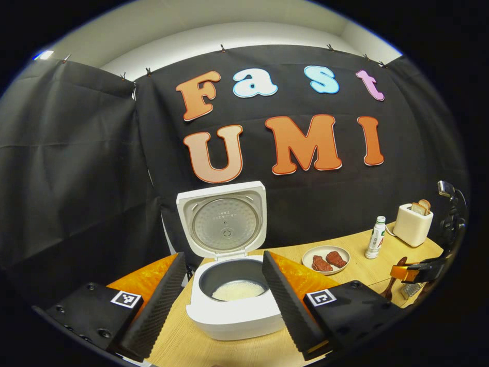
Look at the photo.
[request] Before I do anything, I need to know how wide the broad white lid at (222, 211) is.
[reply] 0.234 metres, roughly.
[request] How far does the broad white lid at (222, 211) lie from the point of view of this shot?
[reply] About 0.439 metres from the camera.
